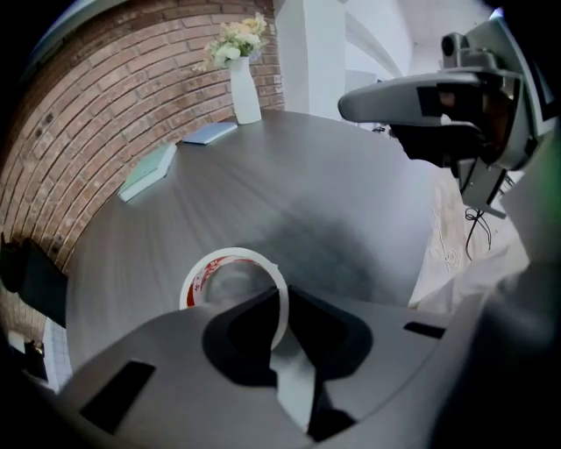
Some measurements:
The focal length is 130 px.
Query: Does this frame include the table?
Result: Yep.
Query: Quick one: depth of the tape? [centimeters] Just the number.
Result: 11.9
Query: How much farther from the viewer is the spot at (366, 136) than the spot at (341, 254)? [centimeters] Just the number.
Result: 16.8
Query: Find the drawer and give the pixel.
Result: Not found.
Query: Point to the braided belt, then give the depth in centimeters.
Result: Not in the image.
